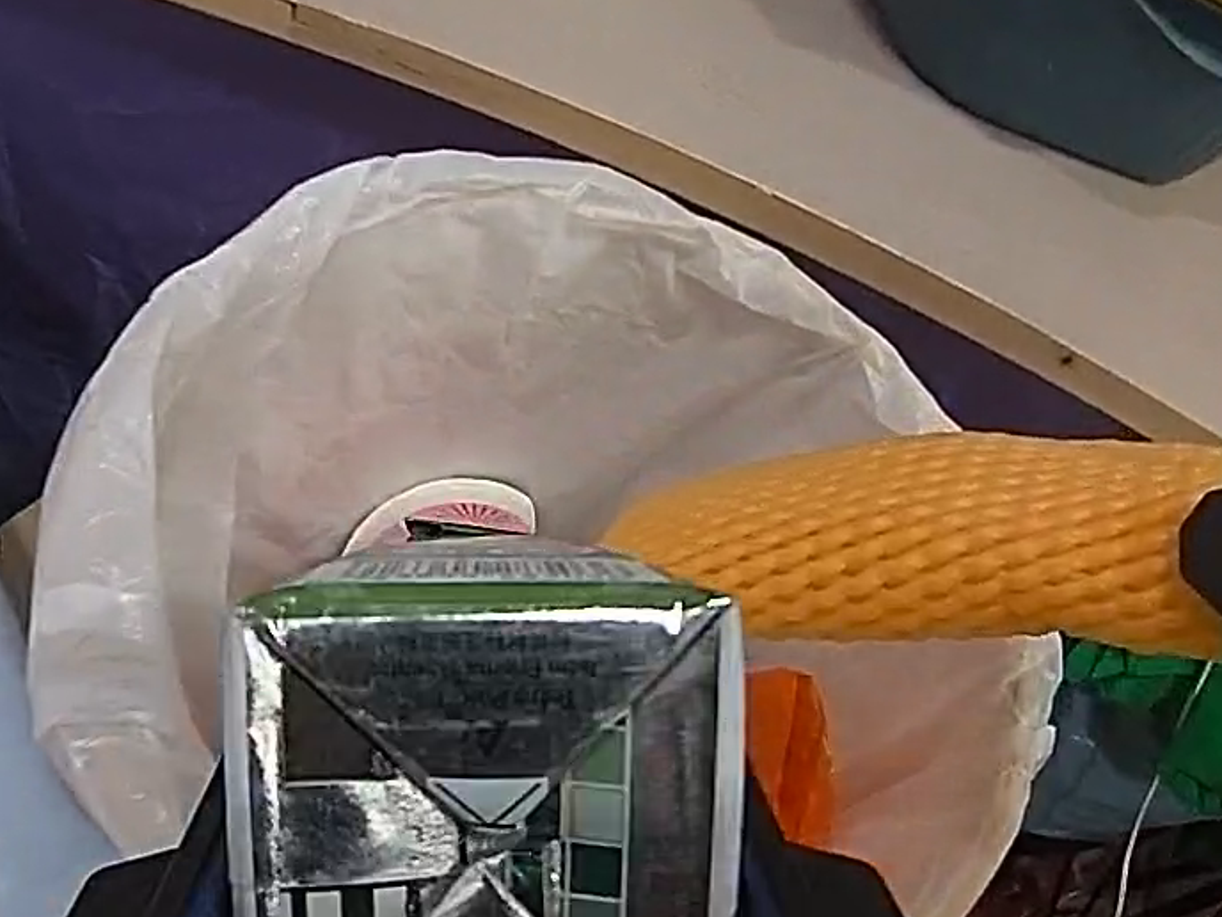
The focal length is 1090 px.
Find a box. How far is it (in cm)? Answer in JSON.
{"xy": [487, 750], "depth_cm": 9.7}
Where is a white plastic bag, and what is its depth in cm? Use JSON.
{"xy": [556, 333], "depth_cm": 35.3}
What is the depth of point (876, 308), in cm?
33.7
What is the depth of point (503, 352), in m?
0.36
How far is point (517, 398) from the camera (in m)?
0.38
